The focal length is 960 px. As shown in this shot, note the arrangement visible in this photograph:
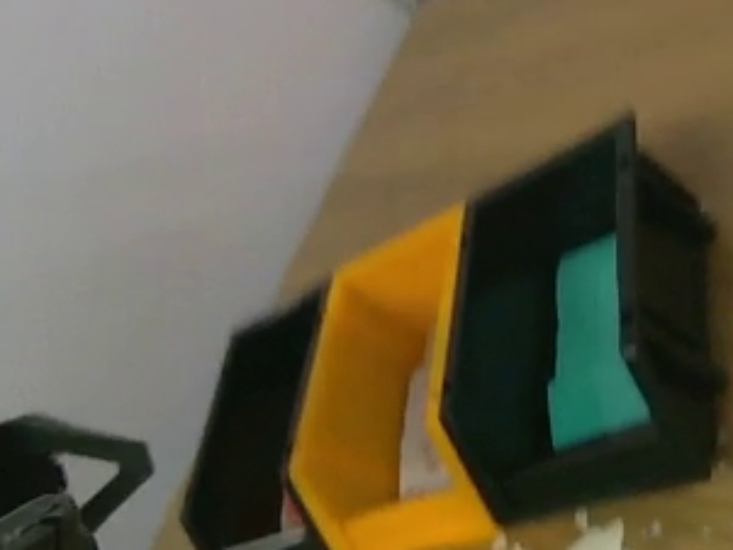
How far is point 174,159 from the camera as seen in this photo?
88.5cm

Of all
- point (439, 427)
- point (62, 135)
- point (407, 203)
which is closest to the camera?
point (439, 427)

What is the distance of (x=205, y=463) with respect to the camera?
0.671m

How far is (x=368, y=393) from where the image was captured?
1.986 ft

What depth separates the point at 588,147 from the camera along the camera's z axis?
483 millimetres

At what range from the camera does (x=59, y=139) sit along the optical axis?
0.838 meters

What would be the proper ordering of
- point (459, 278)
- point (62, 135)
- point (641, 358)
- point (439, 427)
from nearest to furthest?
1. point (641, 358)
2. point (439, 427)
3. point (459, 278)
4. point (62, 135)

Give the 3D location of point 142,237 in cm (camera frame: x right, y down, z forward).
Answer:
(-19.2, -3.4, 87.3)

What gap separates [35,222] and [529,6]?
17.54 inches

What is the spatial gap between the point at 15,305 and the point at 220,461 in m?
0.259

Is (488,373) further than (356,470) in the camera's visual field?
No

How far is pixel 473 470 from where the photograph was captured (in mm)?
469

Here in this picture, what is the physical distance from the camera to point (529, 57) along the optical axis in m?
0.735

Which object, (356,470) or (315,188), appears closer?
(356,470)

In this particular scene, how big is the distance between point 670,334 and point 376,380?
0.238m

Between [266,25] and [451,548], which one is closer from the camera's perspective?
[451,548]

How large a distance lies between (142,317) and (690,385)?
570mm

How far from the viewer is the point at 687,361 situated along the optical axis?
16.17 inches

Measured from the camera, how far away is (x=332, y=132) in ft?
3.145

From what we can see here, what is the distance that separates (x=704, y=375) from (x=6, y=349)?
0.598 metres

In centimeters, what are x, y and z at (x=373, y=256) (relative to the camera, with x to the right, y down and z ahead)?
(0.6, -1.2, 60.3)

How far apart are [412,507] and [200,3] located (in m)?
0.559

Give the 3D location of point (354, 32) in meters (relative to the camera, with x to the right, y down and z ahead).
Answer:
(-0.011, -0.246, 0.969)
